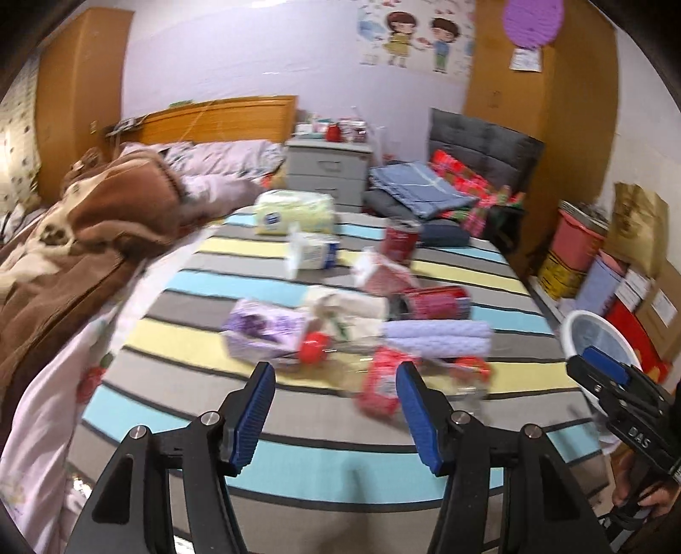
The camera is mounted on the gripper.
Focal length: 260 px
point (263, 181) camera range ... 102.3 centimeters
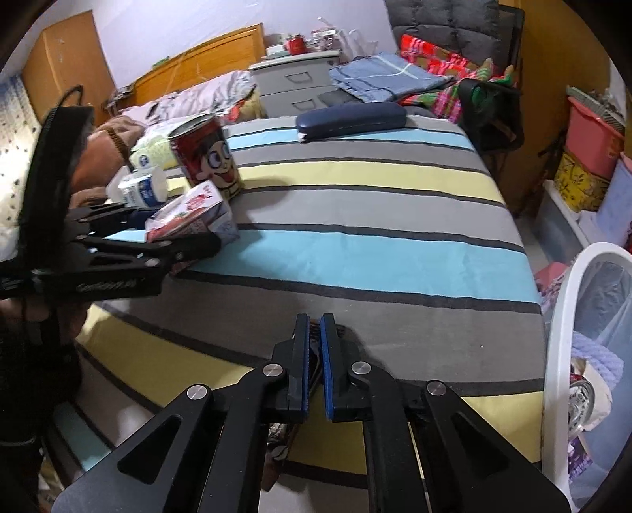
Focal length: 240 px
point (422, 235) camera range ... 15.5 centimeters
